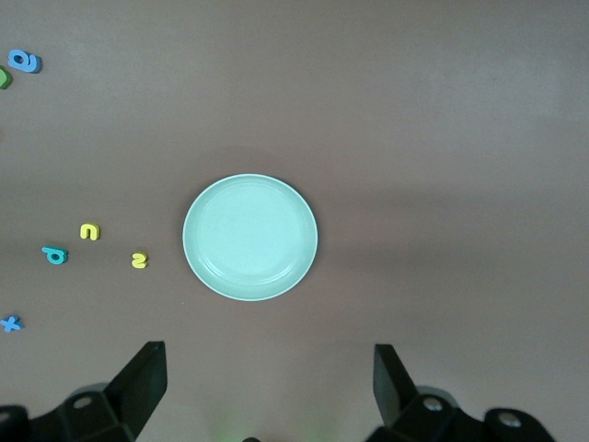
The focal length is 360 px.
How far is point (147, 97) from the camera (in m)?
0.484
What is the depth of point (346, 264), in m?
0.574
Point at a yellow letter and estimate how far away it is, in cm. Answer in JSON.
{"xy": [90, 230], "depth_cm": 53.0}
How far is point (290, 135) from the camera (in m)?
0.510
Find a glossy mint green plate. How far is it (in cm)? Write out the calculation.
Position in the image: (250, 229)
Opposite edges: (183, 237), (317, 237)
Size in pixels = 317 − 183 = 134 px
True size ≈ 19.7 cm
Distance = focal length × true size / size in pixels = 360 × 19.7 / 134 = 52.9 cm
